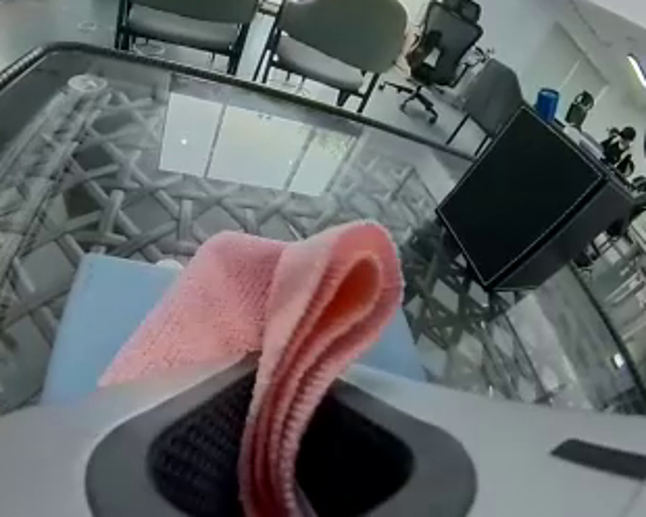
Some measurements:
### what is distance between the point at [399, 249] and the point @ [105, 303]
I need it in cm.
20.1 centimeters.

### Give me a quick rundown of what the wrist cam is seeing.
The gripper is at a glass-topped table with a woven-looking lattice under it, and a folded pink cloth is up against the jaws. A flat light blue item sits on the glass behind the cloth. Chairs, a black boxy object and a person can be seen further back in the room.

### what depth is the point @ [105, 303] at
I need it in cm.
9.9 centimeters.

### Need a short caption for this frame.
Folded cloth at gripper over glass table

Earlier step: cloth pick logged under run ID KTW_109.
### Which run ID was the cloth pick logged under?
The cloth pick was logged under run ID KTW_109.

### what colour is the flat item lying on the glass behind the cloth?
It's light blue.

### How much distance lies between the point at [67, 140] and the point at [530, 159], point to point (cm)?
32.0 centimeters.

